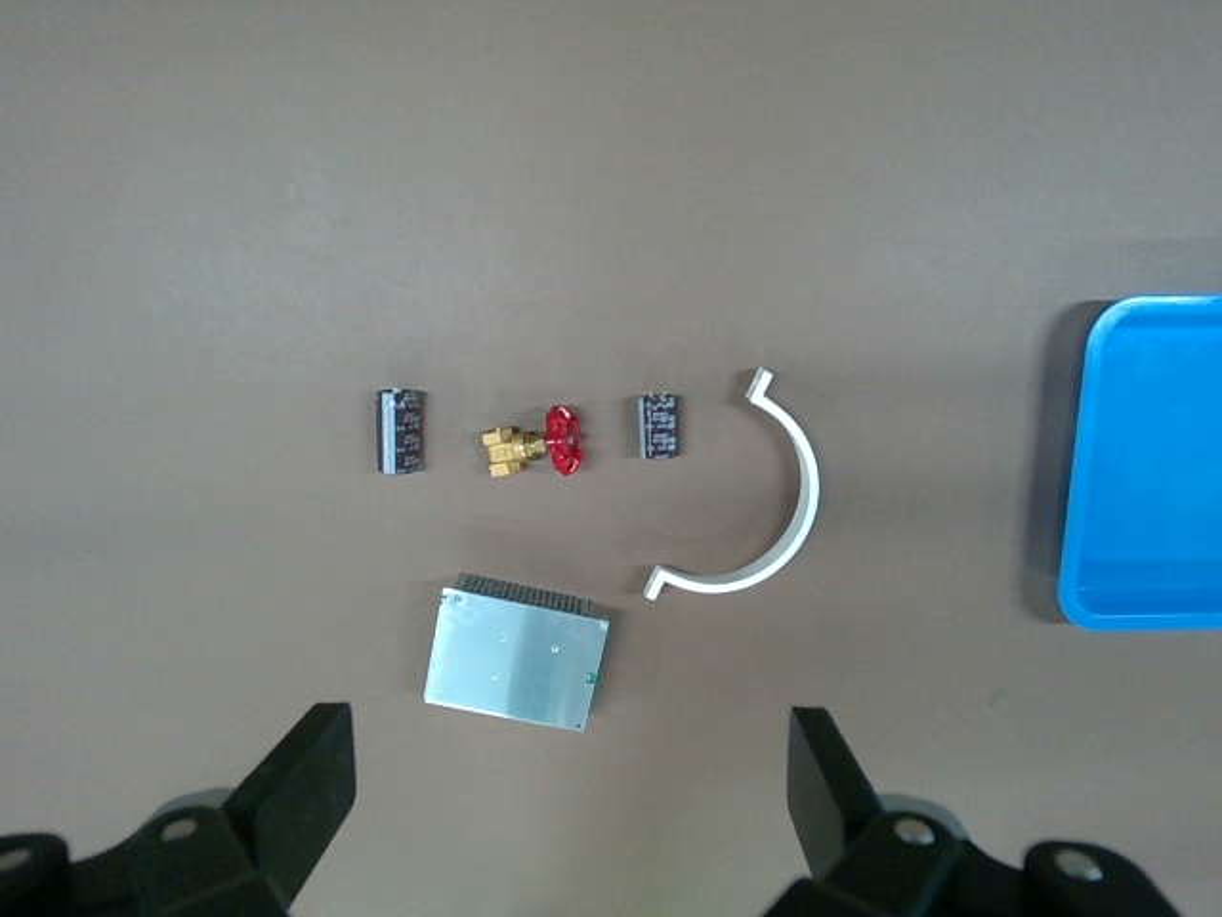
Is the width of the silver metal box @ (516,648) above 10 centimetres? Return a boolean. True
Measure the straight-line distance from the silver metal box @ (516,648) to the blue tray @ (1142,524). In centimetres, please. About 51.8 centimetres.
